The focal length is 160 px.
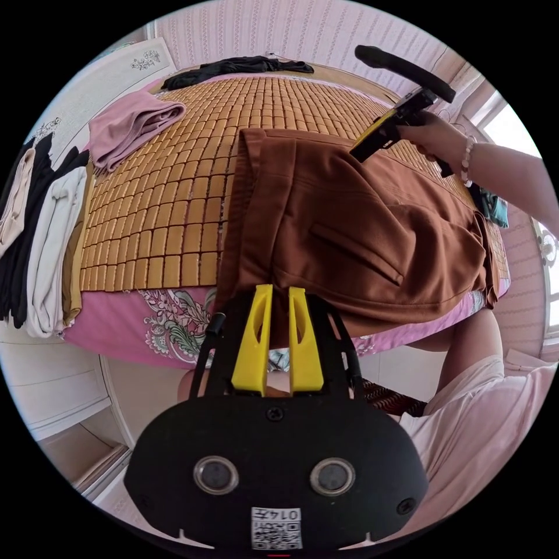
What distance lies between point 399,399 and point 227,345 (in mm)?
476

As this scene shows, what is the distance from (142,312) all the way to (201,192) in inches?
5.94

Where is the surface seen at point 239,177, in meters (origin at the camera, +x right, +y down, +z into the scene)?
(-0.046, -0.120, 0.157)

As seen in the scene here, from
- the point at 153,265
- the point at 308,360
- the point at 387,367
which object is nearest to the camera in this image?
the point at 308,360

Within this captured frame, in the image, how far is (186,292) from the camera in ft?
0.48

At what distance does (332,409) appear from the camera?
46 millimetres

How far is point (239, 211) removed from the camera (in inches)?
6.00

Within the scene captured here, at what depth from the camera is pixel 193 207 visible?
6.19 inches

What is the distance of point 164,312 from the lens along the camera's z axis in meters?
0.14

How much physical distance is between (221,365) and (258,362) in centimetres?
1.7

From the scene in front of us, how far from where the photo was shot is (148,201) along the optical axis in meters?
0.15

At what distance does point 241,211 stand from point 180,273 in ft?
0.29

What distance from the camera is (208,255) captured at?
152 millimetres

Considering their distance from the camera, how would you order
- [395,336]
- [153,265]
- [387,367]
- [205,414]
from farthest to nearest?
1. [387,367]
2. [395,336]
3. [153,265]
4. [205,414]

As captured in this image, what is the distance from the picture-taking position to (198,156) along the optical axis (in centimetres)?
16.8

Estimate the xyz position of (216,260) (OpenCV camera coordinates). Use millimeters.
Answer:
(-62, -24, 152)

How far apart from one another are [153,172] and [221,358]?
0.27 meters

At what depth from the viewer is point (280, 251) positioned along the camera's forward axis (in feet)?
0.45

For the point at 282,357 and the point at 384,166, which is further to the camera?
the point at 384,166

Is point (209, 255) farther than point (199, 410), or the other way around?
point (209, 255)

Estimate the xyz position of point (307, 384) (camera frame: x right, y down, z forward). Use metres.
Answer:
(0.011, 0.041, 0.060)

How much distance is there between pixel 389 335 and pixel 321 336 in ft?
0.51
